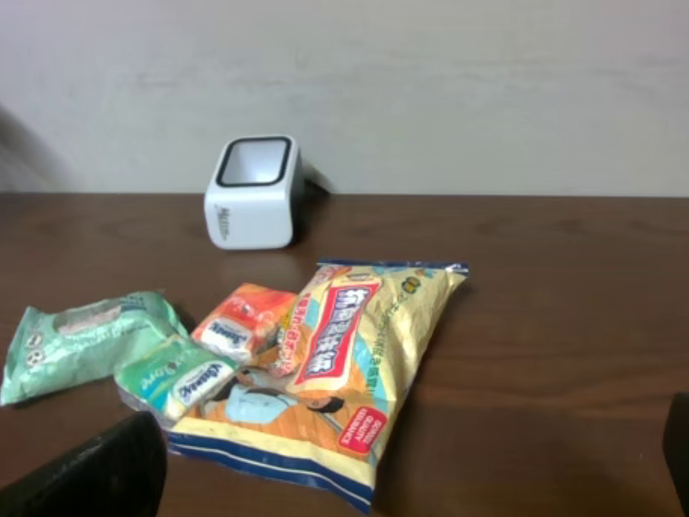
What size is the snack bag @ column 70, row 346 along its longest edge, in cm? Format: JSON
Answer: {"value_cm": 11.8}
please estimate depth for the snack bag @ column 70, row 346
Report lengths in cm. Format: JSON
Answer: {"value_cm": 33.4}
